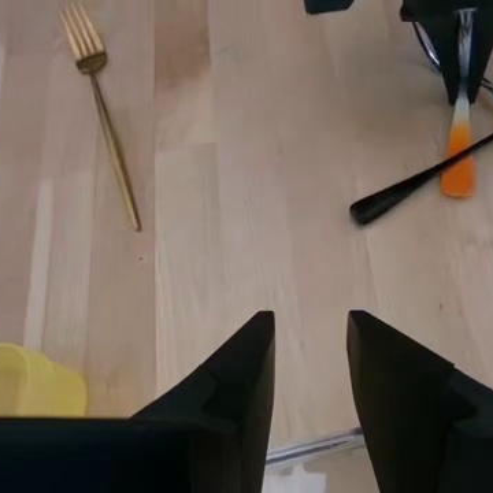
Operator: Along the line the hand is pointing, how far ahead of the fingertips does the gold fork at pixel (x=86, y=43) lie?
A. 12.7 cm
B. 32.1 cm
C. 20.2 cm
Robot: B
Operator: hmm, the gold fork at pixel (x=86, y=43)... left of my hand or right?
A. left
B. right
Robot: A
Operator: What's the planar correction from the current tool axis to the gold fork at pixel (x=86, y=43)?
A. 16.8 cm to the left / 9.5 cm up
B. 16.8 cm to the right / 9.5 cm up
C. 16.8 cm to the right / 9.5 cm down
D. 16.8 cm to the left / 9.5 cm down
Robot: A
